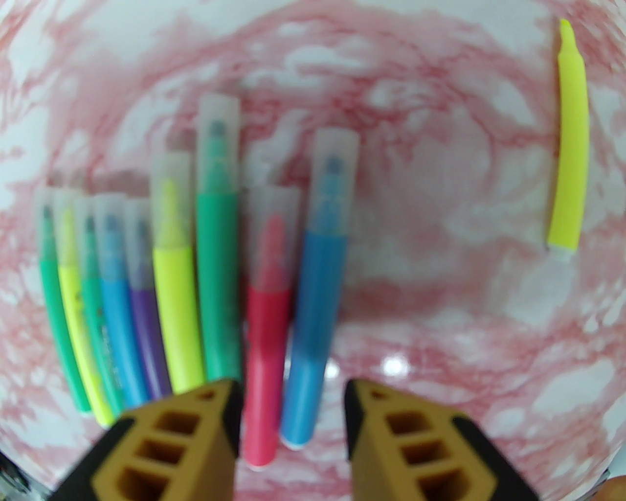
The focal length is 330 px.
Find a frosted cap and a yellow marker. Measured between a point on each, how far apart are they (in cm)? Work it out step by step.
Frosted cap: pixel (335, 148), depth: about 11.5 cm
Yellow marker: pixel (564, 235), depth: about 9.5 cm
Gap across the image: about 9.9 cm
Depth gap = 11.5 - 9.5 = 2.0 cm
Straight-line distance = sqrt(gap across the image^2 + depth gap^2) = sqrt(9.9^2 + 2.0^2) = 10.1 cm
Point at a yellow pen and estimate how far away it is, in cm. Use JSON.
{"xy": [170, 178], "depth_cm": 11.9}
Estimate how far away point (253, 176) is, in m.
0.12
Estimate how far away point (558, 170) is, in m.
0.10
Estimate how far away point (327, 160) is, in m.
0.12
